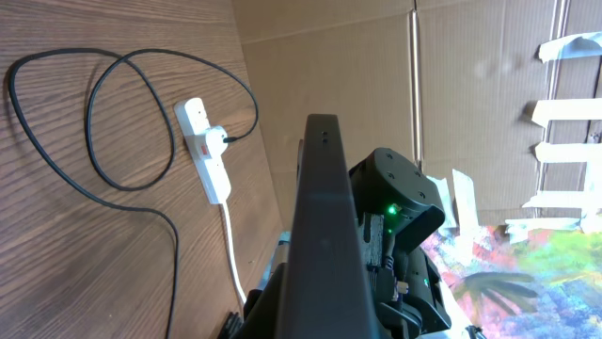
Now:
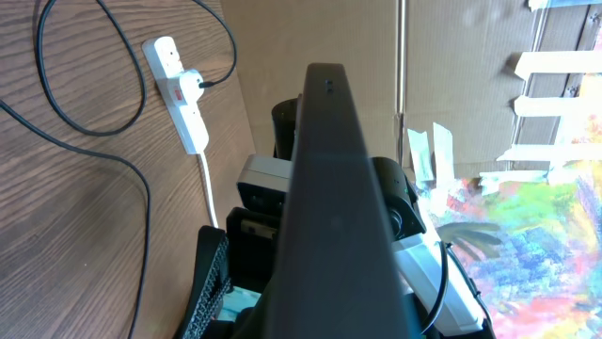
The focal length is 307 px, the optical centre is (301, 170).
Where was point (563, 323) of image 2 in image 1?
out of view
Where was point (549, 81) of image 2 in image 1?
[570, 128]
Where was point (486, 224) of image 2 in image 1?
[518, 275]
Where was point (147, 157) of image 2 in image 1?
[173, 208]
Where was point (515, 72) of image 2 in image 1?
[533, 120]
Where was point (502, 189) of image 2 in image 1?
[532, 237]
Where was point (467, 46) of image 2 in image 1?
[481, 96]
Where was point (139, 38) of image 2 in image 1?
[172, 100]
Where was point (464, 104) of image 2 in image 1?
[482, 150]
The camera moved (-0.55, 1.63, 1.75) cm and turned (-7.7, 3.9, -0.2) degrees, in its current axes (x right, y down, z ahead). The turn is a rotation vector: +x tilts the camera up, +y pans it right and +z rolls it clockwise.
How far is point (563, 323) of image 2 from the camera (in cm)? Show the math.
Same point in image 1: out of view, so can't triangulate
Estimated depth ≈ 118.9 cm
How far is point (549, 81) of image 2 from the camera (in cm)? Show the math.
Same point in image 1: (570, 128)
Lens distortion: small
With the camera's turn undone = (570, 128) rotated by (7.7, -3.9, 0.2) degrees = (542, 89)
Shift in y = 89 - 81 = 8 px, too small to triangulate
Estimated depth ≈ 75.6 cm
